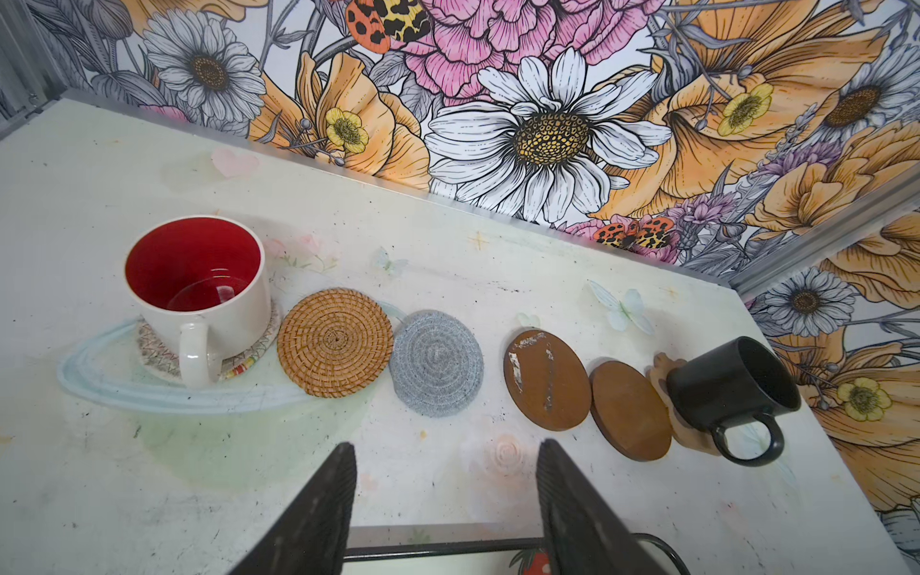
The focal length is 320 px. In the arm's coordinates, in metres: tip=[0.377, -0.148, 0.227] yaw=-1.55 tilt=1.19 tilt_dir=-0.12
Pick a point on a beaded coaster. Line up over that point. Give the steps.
Beaded coaster: pixel (436, 364)
Going straight down, the gripper lands at: (352, 530)
Gap right in the image ≈ 0.062 m
Gap up in the image ≈ 0.133 m
Image right, in the arm's axes = (cos(yaw), sin(yaw)) = (cos(-1.55), sin(-1.55)) = (0.021, -1.000)
Image up, in the arm's axes = (-sin(yaw), cos(yaw)) = (1.000, 0.021)
Move = gap right · image right + gap up · image up = 0.062 · (0.021, -1.000) + 0.133 · (1.000, 0.021) = (0.134, -0.059) m
Goal = tip + move = (0.377, -0.148) + (0.134, -0.059) = (0.511, -0.207) m
Distance to move = √(0.134² + (-0.059)²) = 0.146 m
Lined up before the move (within 0.02 m)? 0.146 ≥ 0.02, so no
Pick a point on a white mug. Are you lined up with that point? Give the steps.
White mug: pixel (196, 278)
Going straight down, the gripper lands at: (352, 530)
Gap right in the image ≈ -0.170 m
Gap up in the image ≈ 0.167 m
Image right, in the arm's axes = (cos(yaw), sin(yaw)) = (cos(-1.55), sin(-1.55)) = (0.021, -1.000)
Image up, in the arm's axes = (-sin(yaw), cos(yaw)) = (1.000, 0.021)
Move = gap right · image right + gap up · image up = -0.170 · (0.021, -1.000) + 0.167 · (1.000, 0.021) = (0.163, 0.174) m
Goal = tip + move = (0.377, -0.148) + (0.163, 0.174) = (0.540, 0.026) m
Distance to move = √(0.163² + 0.174²) = 0.238 m
Lined up (within 0.02 m)? 0.238 ≥ 0.02, so no
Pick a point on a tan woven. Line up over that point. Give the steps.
Tan woven: pixel (337, 330)
Going straight down, the gripper lands at: (352, 530)
Gap right in the image ≈ -0.043 m
Gap up in the image ≈ 0.152 m
Image right, in the arm's axes = (cos(yaw), sin(yaw)) = (cos(-1.55), sin(-1.55)) = (0.021, -1.000)
Image up, in the arm's axes = (-sin(yaw), cos(yaw)) = (1.000, 0.021)
Move = gap right · image right + gap up · image up = -0.043 · (0.021, -1.000) + 0.152 · (1.000, 0.021) = (0.151, 0.046) m
Goal = tip + move = (0.377, -0.148) + (0.151, 0.046) = (0.528, -0.102) m
Distance to move = √(0.151² + 0.046²) = 0.158 m
Lined up before the move (within 0.02 m)? 0.158 ≥ 0.02, so no
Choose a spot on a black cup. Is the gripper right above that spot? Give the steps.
Black cup: pixel (733, 388)
Going straight down, the gripper lands at: (352, 530)
Gap right in the image ≈ 0.389 m
Gap up in the image ≈ 0.120 m
Image right, in the arm's axes = (cos(yaw), sin(yaw)) = (cos(-1.55), sin(-1.55)) = (0.021, -1.000)
Image up, in the arm's axes = (-sin(yaw), cos(yaw)) = (1.000, 0.021)
Move = gap right · image right + gap up · image up = 0.389 · (0.021, -1.000) + 0.120 · (1.000, 0.021) = (0.128, -0.386) m
Goal = tip + move = (0.377, -0.148) + (0.128, -0.386) = (0.505, -0.534) m
Distance to move = √(0.128² + (-0.386)²) = 0.407 m
Lined up (within 0.02 m)? 0.407 ≥ 0.02, so no
